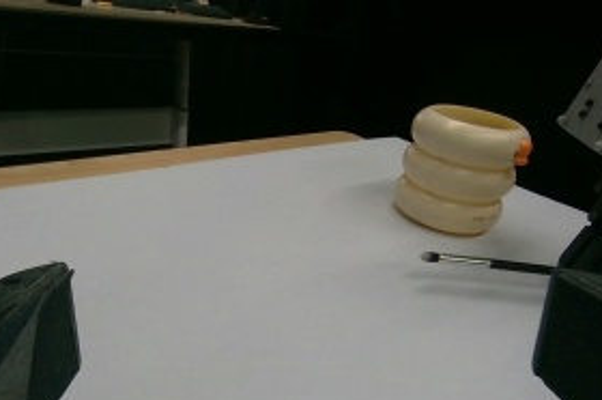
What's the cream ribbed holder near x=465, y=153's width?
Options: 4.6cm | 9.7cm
9.7cm
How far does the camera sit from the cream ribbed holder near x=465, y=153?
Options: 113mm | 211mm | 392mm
392mm
